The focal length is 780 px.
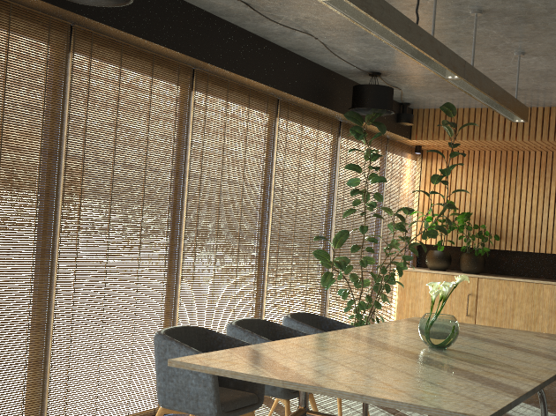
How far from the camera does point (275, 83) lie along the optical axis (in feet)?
25.2

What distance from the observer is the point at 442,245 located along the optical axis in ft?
37.4

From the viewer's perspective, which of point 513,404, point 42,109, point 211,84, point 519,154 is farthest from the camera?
point 519,154

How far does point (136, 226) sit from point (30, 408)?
64.8 inches

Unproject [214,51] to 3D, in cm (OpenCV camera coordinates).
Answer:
(-54, -134, 678)

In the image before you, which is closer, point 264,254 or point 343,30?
point 343,30

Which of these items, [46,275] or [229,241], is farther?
[229,241]

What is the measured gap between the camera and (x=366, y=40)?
725 centimetres

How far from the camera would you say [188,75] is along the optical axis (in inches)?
270

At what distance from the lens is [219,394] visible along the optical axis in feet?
16.9

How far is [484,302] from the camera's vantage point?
10657 millimetres

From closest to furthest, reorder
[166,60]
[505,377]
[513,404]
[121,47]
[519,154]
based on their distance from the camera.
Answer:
1. [513,404]
2. [505,377]
3. [121,47]
4. [166,60]
5. [519,154]

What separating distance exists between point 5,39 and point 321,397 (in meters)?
4.72

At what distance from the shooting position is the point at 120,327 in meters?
6.26

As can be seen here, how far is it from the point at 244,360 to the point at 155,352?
1096mm

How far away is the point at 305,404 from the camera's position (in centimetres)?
474

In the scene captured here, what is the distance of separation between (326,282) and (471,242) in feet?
10.8

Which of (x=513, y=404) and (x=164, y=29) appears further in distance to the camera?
(x=164, y=29)

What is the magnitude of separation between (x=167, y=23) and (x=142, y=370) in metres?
2.84

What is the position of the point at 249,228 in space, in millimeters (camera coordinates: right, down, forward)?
(-286, 208, 7828)

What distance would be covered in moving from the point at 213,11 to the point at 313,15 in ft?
2.78

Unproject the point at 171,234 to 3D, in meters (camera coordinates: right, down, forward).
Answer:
(-0.92, 0.23, 6.77)

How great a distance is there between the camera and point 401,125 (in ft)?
34.5
